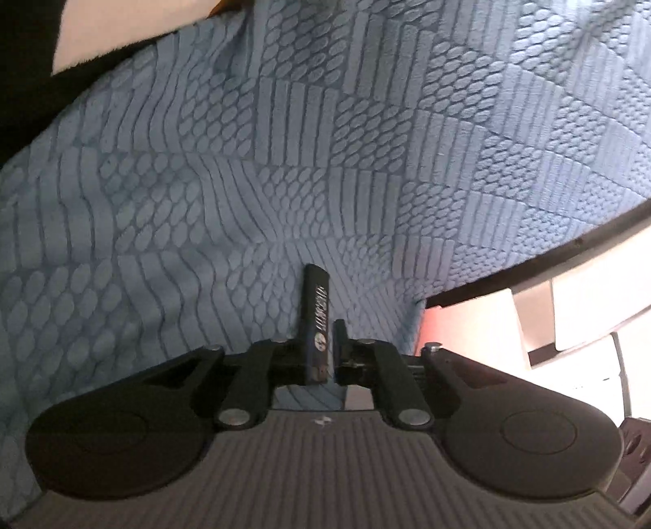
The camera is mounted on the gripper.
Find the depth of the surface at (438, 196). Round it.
around 26 centimetres

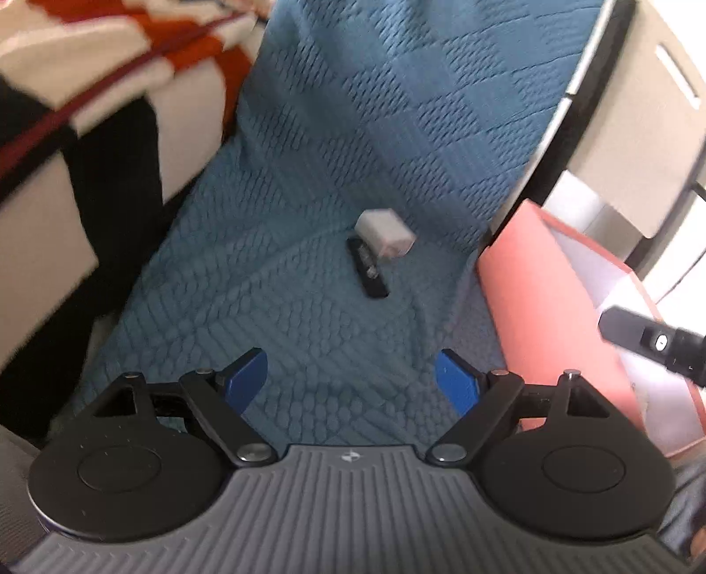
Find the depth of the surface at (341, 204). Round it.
around 40 centimetres

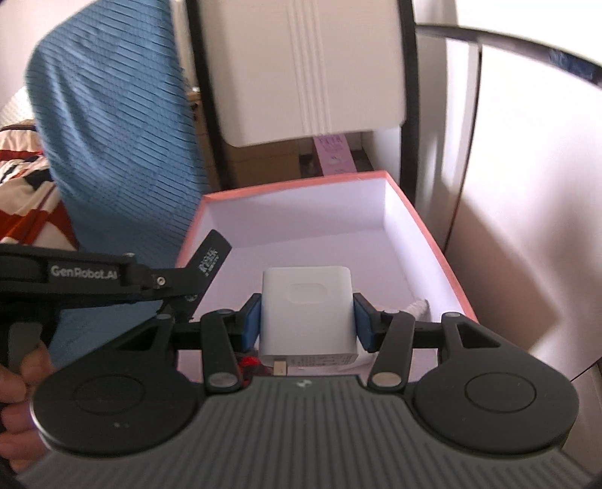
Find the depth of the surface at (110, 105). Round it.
around 32 centimetres

